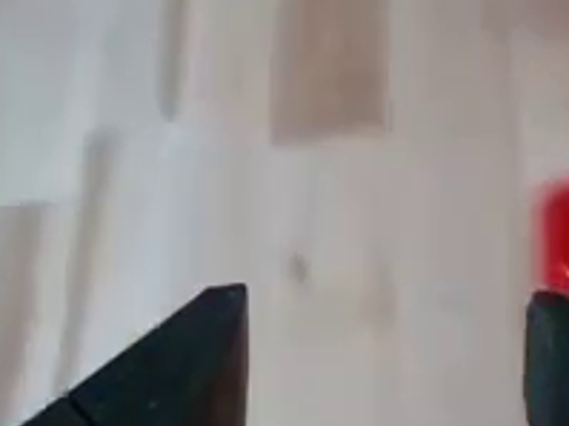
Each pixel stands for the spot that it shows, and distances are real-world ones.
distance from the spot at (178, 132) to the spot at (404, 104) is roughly 95 millimetres
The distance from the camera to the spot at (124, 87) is 395 millimetres.
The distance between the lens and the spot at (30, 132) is 410 millimetres.
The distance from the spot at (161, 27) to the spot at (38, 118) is 69 millimetres.
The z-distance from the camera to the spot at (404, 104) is 327 millimetres.
